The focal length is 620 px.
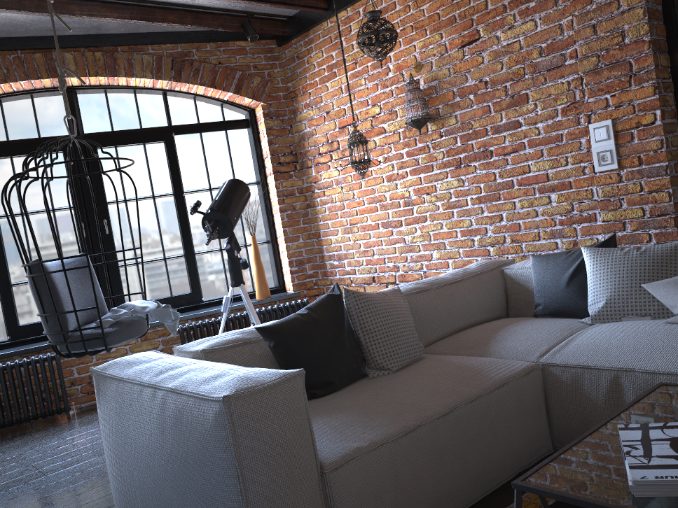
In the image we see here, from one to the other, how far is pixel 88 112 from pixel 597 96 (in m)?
41.5

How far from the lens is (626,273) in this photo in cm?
272

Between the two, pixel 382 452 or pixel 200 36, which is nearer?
pixel 382 452

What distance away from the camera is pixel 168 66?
16.0 ft

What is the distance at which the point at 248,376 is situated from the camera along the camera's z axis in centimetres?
169

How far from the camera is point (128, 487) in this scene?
205 cm

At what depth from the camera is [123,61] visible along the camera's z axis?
4.74 m

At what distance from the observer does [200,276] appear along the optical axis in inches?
1650

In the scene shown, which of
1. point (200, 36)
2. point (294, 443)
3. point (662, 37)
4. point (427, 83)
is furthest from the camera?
point (200, 36)

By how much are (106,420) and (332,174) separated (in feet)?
10.2

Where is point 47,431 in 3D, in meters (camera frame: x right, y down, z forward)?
(-1.91, 1.16, 4.08)

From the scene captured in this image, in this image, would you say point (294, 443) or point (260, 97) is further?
point (260, 97)

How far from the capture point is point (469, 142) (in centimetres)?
391

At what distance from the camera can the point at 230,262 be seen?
4.23m

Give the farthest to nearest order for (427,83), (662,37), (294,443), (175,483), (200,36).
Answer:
(200,36), (427,83), (662,37), (175,483), (294,443)

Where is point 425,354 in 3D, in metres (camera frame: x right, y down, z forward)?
(0.40, 0.46, 2.86)

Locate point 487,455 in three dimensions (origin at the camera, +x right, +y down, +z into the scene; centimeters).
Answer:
(52, 70, 215)

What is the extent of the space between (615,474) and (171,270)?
4182cm

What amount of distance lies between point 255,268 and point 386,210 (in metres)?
1.28

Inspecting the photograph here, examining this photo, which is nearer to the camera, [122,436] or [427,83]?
[122,436]

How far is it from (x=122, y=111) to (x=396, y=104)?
3995 cm

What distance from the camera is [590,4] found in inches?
126

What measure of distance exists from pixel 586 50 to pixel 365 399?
88.5 inches
